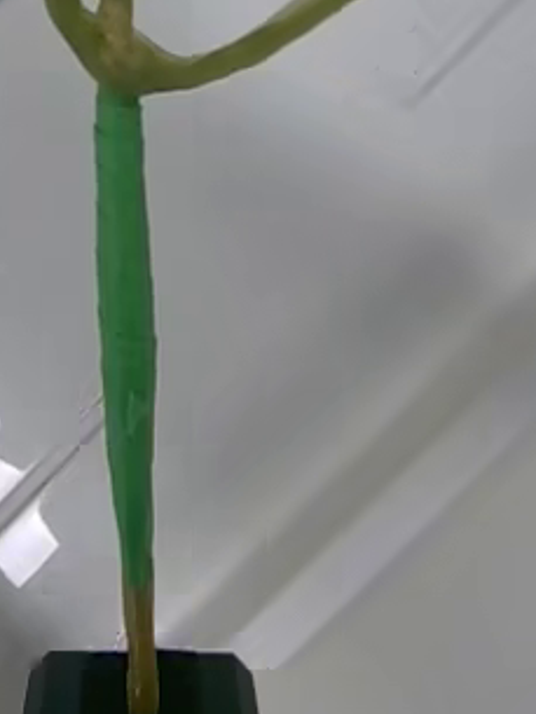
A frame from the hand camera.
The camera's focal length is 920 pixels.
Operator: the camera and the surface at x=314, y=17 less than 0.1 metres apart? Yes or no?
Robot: no
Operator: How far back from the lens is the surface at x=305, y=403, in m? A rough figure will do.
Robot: 0.25
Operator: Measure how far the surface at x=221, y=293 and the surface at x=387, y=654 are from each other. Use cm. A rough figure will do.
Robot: 11
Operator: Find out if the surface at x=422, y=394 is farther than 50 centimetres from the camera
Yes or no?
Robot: no
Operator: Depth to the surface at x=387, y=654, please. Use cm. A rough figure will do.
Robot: 27
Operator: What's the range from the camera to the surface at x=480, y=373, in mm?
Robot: 247
